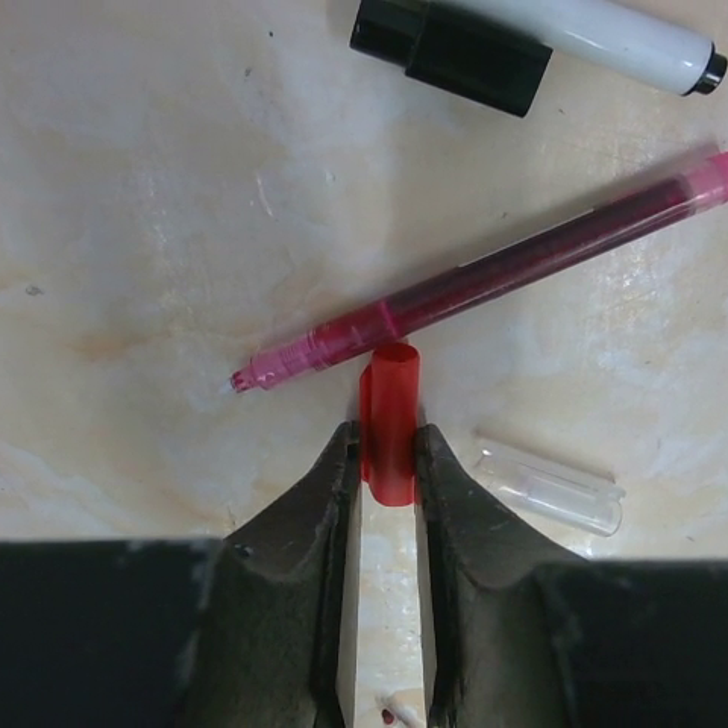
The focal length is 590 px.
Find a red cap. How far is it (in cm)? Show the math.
Position in the image: (389, 379)
Endpoints: (361, 424), (416, 424)
Size in pixels = 416 − 361 = 55 px
True size ≈ 1.3 cm
Depth = focal length × true size ÷ size in pixels = 590 × 1.3 ÷ 55 = 13.9 cm
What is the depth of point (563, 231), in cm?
12.2
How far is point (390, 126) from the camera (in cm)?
11.5
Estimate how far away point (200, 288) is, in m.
0.131
